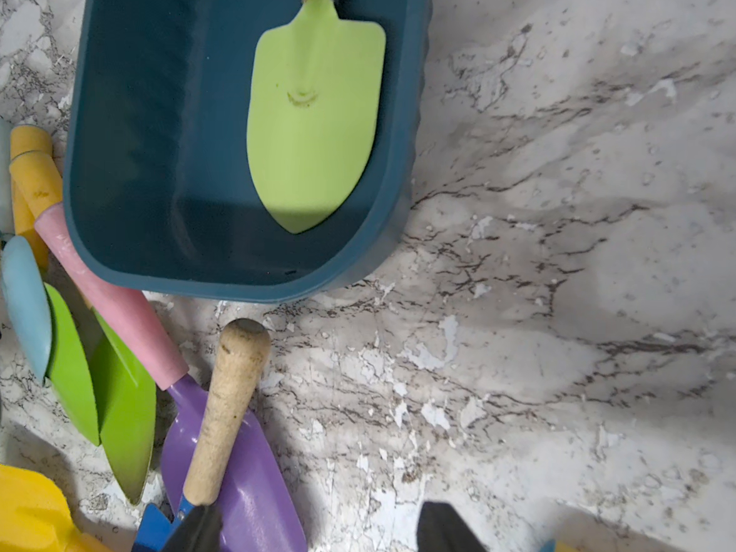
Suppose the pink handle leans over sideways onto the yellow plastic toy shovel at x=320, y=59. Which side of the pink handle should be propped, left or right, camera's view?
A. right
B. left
A
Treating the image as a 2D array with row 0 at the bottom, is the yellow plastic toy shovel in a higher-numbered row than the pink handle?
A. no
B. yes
B
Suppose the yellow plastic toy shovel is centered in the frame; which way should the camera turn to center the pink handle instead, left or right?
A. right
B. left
B
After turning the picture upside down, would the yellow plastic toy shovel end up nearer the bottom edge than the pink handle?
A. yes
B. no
A
